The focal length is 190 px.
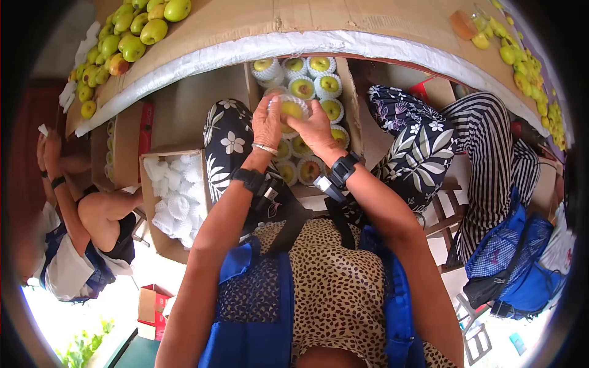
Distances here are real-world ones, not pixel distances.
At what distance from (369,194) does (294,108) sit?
0.695 feet

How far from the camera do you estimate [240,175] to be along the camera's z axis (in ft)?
1.016

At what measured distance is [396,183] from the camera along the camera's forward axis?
32.2cm

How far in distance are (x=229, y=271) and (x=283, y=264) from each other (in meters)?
0.072

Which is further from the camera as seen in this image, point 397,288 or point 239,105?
point 239,105

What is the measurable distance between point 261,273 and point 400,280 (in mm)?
157

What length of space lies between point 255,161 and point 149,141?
0.738 meters

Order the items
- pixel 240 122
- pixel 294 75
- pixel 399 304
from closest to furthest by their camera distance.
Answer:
pixel 399 304 < pixel 240 122 < pixel 294 75

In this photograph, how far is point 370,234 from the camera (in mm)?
328

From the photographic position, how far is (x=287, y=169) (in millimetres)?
542

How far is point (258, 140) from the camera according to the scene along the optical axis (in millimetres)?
327

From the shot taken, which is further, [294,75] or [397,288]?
[294,75]

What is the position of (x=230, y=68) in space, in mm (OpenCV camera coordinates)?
(-277, -540, 674)

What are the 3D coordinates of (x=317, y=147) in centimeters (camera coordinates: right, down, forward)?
(4.4, -7.8, 32.9)

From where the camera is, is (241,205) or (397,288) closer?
(397,288)

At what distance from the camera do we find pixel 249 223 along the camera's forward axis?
1.173 feet

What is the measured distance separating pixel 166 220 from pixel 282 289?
563 mm

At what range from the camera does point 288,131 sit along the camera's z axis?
1.181ft

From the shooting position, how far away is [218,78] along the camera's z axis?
0.665 meters

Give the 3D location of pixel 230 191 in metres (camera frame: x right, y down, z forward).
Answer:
(-0.099, 0.001, 0.287)

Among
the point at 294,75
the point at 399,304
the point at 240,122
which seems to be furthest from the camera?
the point at 294,75

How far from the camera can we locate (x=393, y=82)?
1.906ft

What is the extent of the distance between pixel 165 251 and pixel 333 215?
64.3cm
